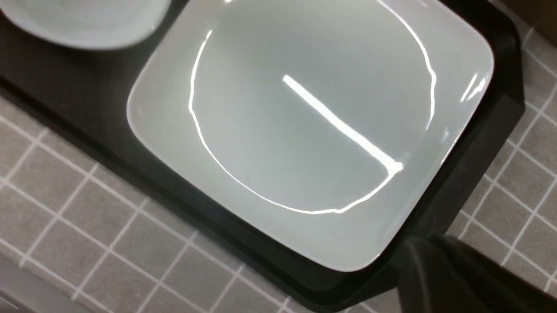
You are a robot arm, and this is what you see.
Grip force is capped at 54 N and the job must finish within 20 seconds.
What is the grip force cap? 54 N
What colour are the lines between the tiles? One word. White
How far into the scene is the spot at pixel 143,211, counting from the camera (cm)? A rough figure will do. 32 cm.
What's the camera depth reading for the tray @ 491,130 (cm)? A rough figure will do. 33 cm.
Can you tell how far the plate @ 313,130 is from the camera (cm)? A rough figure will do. 33 cm.
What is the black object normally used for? Holding or carrying things
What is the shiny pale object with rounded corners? It is a square plate.
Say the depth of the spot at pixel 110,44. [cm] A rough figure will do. 29 cm.
